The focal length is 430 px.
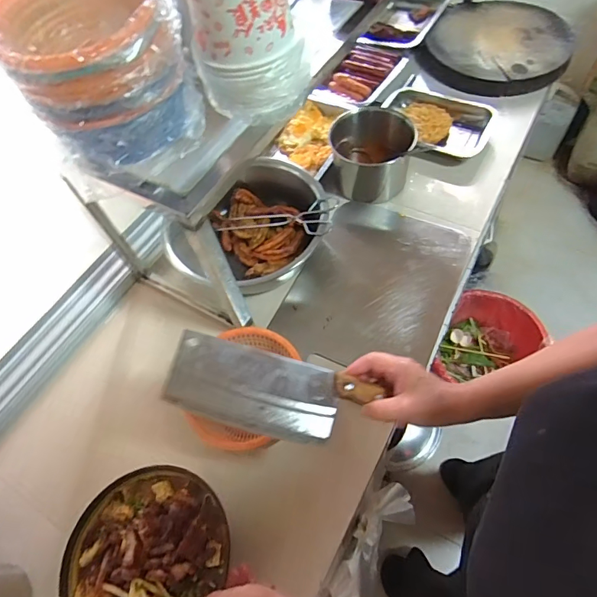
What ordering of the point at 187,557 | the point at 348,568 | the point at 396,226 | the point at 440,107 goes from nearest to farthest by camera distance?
the point at 187,557 < the point at 348,568 < the point at 396,226 < the point at 440,107

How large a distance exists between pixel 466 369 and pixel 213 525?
1054 mm

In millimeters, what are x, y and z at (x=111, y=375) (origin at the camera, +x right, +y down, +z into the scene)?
(-347, 143, 813)

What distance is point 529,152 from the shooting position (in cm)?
206.6

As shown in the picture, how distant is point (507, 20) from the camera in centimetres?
123.1

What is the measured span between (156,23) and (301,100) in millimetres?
209

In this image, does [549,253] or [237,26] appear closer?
[237,26]

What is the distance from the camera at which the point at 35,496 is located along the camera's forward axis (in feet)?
2.335

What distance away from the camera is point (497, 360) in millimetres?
1355

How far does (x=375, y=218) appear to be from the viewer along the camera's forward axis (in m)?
0.947

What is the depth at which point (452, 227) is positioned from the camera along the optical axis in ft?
2.848

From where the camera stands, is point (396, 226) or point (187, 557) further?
point (396, 226)

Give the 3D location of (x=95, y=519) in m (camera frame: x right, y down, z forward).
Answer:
(-0.273, 0.298, 0.596)

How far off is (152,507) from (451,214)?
0.749 metres

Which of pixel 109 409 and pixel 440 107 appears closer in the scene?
pixel 109 409

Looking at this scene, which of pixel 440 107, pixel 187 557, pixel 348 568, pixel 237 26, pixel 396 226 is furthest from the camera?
pixel 440 107

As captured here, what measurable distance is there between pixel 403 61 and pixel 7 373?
115.8cm

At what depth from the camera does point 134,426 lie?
0.750 meters

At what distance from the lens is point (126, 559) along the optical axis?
54.4cm

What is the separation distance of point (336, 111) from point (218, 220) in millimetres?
434

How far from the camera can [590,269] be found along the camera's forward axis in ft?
5.827

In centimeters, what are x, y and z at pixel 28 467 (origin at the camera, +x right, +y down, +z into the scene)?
(-44.2, 27.7, 72.7)

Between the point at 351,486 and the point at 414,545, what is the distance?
807 millimetres
